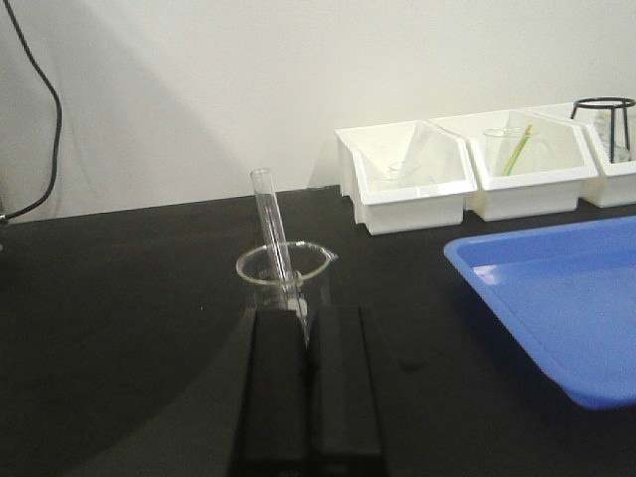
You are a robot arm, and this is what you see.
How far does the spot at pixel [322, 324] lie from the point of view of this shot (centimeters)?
Estimated at 10 centimeters.
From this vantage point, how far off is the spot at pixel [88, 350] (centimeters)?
About 48 centimeters.
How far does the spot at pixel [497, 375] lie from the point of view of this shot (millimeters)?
About 391 millimeters.
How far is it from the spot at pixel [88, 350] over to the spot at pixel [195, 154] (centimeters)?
The distance is about 47 centimeters.
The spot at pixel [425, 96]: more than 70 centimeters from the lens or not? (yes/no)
yes
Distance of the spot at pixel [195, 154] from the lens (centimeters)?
It's roughly 88 centimeters from the lens.
